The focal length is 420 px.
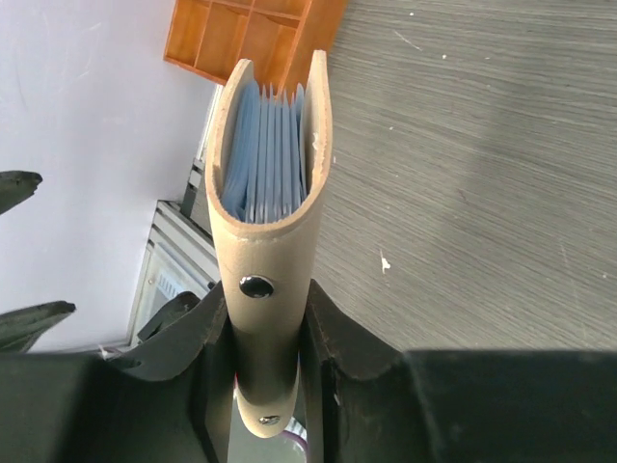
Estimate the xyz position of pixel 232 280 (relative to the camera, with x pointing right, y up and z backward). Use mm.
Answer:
(-16, -10, -86)

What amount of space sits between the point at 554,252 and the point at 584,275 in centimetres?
2.3

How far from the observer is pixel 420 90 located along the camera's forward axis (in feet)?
1.243

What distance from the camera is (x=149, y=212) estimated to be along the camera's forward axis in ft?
2.226

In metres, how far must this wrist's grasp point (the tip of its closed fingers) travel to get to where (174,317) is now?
0.283

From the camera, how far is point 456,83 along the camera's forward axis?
358 millimetres

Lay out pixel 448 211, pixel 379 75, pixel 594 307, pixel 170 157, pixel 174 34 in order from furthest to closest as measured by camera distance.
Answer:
1. pixel 170 157
2. pixel 174 34
3. pixel 379 75
4. pixel 448 211
5. pixel 594 307

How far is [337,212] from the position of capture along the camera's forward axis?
43.8 centimetres

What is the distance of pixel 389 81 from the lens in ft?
1.306

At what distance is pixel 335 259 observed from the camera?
439 millimetres

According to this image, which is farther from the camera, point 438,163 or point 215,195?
point 438,163

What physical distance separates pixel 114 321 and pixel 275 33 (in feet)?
1.836

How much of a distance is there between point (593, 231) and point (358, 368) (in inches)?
11.52

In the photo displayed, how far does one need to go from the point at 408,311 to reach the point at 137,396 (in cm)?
36.3

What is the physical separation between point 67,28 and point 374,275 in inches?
18.19

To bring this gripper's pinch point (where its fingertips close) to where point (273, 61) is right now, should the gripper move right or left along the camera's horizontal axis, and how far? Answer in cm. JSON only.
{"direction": "left", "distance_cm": 2.7}

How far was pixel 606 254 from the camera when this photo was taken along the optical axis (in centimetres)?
29.2

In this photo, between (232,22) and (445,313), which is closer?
(445,313)

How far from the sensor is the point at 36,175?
0.176 metres

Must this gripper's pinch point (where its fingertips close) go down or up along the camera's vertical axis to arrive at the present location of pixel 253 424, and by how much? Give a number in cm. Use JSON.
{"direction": "down", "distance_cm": 4.6}

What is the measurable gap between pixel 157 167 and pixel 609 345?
59.6cm

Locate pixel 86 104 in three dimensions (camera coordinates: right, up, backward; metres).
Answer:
(-0.297, 0.170, -0.535)

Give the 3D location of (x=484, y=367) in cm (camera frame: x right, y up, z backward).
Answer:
(1.4, -1.1, -3.5)

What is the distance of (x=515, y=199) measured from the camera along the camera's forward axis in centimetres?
32.9

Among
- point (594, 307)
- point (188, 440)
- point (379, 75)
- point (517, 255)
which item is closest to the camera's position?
point (188, 440)

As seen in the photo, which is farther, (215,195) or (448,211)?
(448,211)

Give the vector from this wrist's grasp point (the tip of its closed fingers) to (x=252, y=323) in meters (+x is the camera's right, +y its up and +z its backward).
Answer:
(0.002, -0.002, 0.052)
